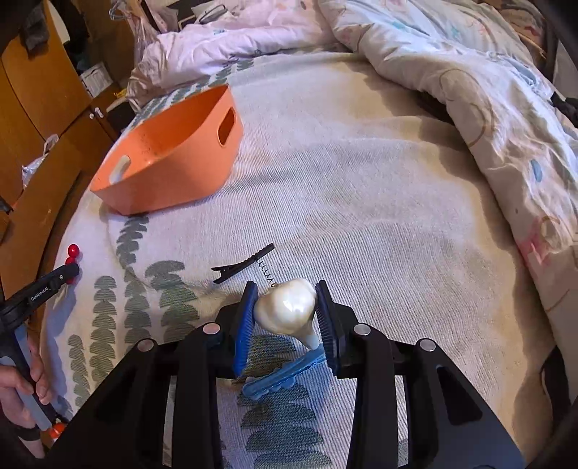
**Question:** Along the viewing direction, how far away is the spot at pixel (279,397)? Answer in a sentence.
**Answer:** The z-distance from the camera to the spot at pixel (279,397) is 106 millimeters.

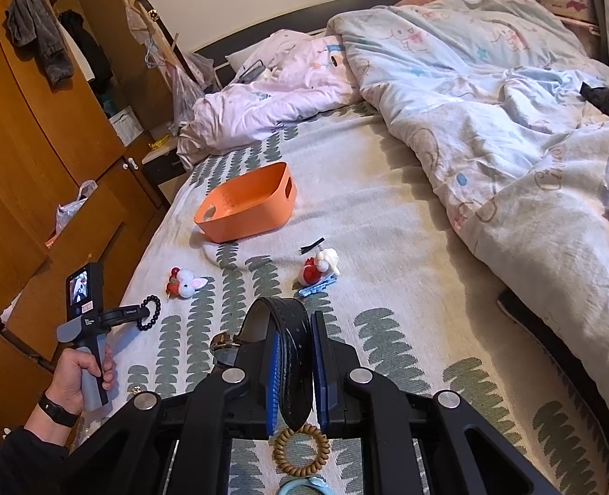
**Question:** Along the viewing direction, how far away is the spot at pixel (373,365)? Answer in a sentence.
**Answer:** The z-distance from the camera to the spot at pixel (373,365) is 277 millimeters.

